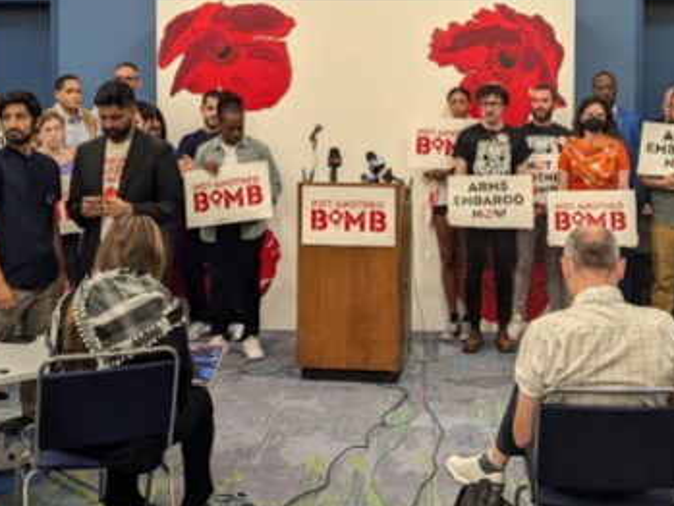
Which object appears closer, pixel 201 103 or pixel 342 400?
pixel 342 400

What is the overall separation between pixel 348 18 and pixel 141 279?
403 cm

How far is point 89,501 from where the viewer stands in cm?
424

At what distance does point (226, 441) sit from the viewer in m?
4.90

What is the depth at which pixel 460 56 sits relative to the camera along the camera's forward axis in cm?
695

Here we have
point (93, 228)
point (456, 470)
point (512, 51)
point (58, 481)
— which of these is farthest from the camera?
point (512, 51)

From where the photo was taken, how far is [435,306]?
23.1ft

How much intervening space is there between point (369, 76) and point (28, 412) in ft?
12.7

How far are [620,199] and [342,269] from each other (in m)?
1.79

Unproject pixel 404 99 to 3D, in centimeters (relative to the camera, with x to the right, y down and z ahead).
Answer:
(51, -115, 703)

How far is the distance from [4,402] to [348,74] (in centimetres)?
330

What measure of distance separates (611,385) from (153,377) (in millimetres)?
1544

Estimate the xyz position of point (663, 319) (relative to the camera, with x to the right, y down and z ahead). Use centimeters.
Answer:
(106, 21, 308)

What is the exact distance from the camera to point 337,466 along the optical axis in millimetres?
4530

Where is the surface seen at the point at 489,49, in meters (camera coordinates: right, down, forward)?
(1.14, -1.52, 6.93)

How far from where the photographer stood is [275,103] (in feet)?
23.4

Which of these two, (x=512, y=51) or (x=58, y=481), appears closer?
(x=58, y=481)

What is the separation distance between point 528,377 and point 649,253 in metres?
3.86

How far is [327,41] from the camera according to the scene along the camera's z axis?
7044 mm

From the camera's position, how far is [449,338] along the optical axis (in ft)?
22.4

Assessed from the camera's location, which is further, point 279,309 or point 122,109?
point 279,309

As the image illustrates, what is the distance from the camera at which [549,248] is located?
248 inches

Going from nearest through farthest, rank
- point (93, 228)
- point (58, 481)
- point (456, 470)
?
point (456, 470) < point (58, 481) < point (93, 228)
